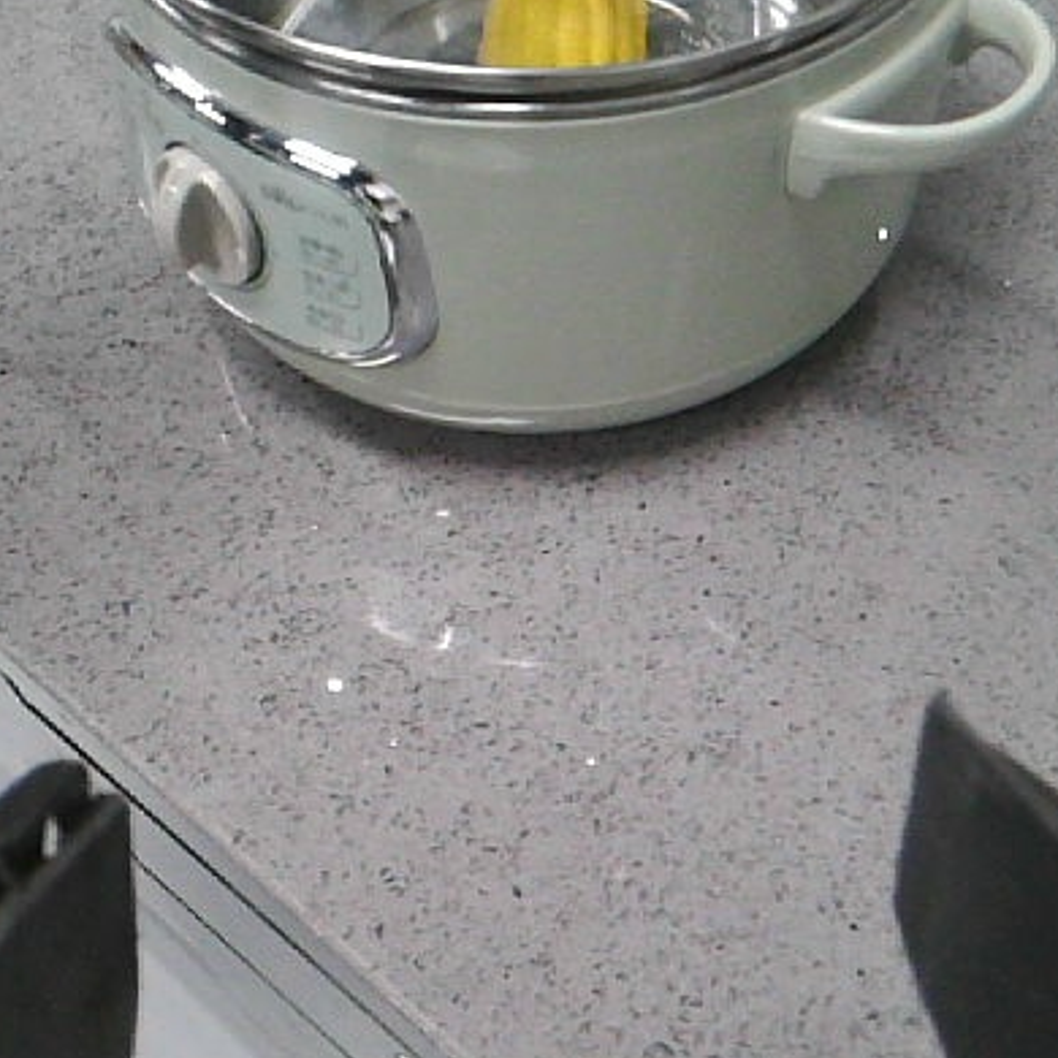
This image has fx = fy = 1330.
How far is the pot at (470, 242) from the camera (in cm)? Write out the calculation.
Physical size ≈ 22.4 cm
Edges: (131, 146), (991, 146)
Size in pixels = 991 - 131 = 860 px
Distance from the camera = focal length * physical size / size in pixels = 1330 * 22.4 / 860 = 34.6 cm
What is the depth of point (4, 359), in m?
0.441
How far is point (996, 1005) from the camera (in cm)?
9.7
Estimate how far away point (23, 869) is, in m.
0.094
